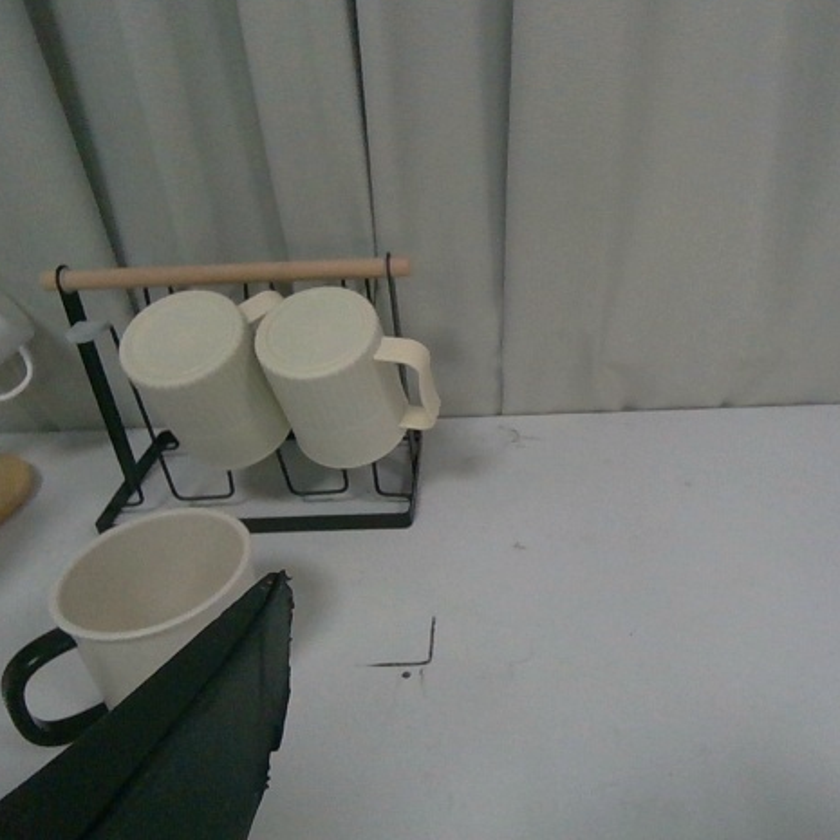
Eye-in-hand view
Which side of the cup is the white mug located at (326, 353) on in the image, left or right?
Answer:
right
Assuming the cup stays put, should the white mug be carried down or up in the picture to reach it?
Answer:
down
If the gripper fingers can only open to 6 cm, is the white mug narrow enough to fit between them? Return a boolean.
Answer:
false
